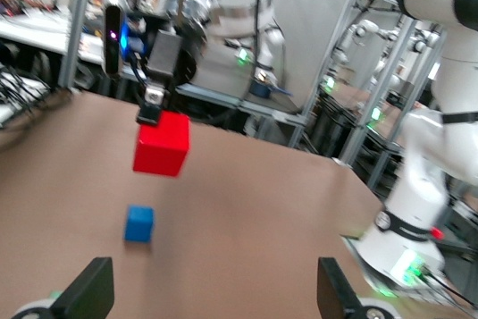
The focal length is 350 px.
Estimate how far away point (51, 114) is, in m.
1.090
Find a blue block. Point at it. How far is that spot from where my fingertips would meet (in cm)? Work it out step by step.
Where the fingertips would meet: pixel (217, 264), depth ≈ 16.4 cm
Blue block: pixel (139, 216), depth ≈ 67.2 cm
Ahead = object depth - fingertip depth = 67.2 - 16.4 = 50.8 cm
Right of the fingertips ≈ -18.2 cm
Down from the fingertips ≈ 10.0 cm
Total distance = sqrt(ahead^2 + right^2 + down^2) = sqrt(50.8^2 + (-18.2)^2 + 10.0^2) = 54.9 cm
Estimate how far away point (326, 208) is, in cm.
109.2
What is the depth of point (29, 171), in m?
0.782
